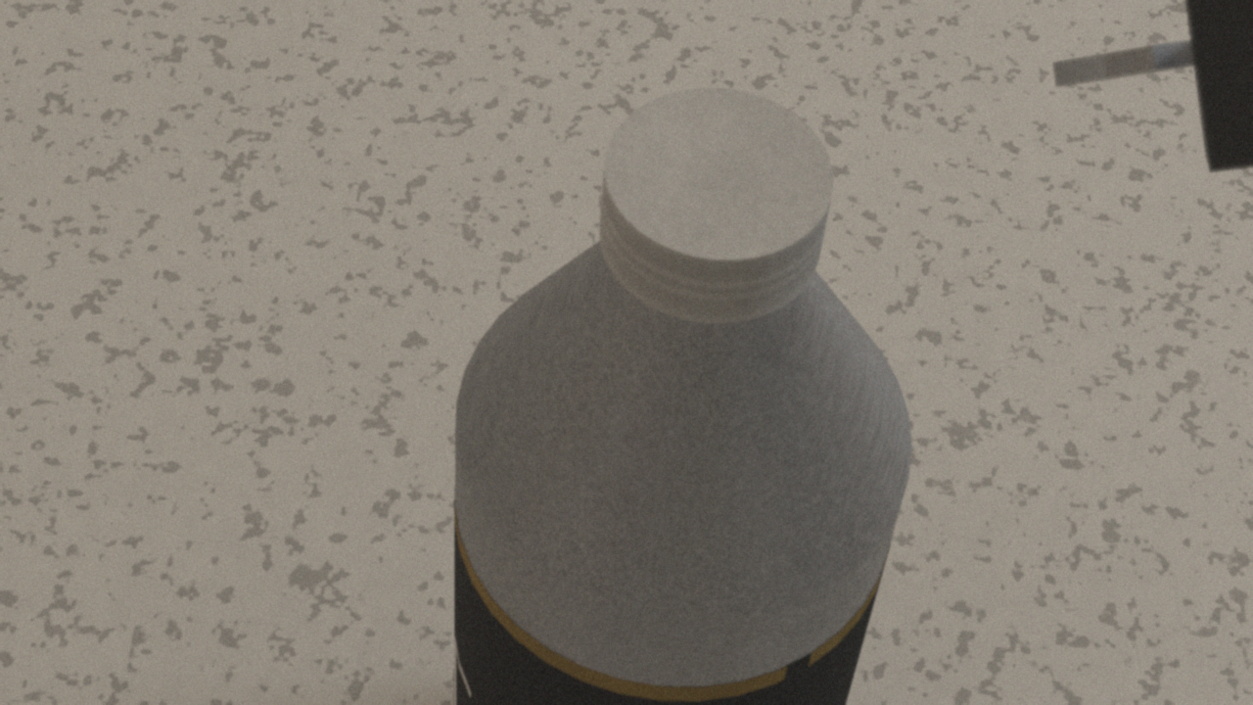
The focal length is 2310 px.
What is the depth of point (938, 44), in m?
0.58
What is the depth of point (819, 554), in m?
0.33
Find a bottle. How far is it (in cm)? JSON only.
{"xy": [679, 439], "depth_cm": 31.5}
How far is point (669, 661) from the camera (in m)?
0.34
